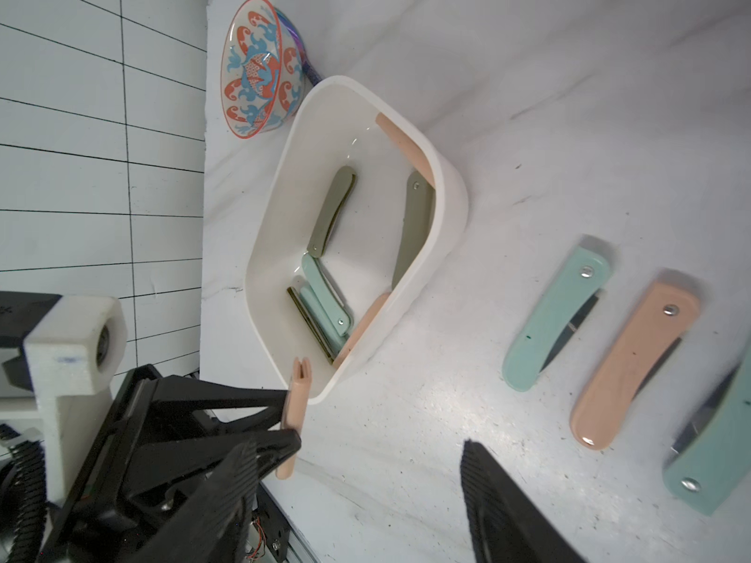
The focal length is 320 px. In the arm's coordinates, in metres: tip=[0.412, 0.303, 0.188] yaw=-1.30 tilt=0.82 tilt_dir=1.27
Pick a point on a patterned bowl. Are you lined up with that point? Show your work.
Patterned bowl: at (255, 73)
Where the gripper would land if it went straight down: (518, 352)
Offset right in the image ≈ -0.287 m
Offset up in the image ≈ 0.261 m
Image right, in the arm's axes = (cos(yaw), sin(yaw)) = (cos(-1.30), sin(-1.30)) = (0.267, -0.964)
Image up, in the arm's axes = (-sin(yaw), cos(yaw)) = (0.964, 0.267)
Move = offset right * image right + offset up * image up = -0.287 * (0.267, -0.964) + 0.261 * (0.964, 0.267) = (0.175, 0.346) m
Target = tip + move = (0.412, 0.303) + (0.175, 0.346) = (0.587, 0.649) m
Distance to move = sqrt(0.175^2 + 0.346^2) = 0.388 m
Lined up (within 0.02 m)? 0.388 >= 0.02, so no
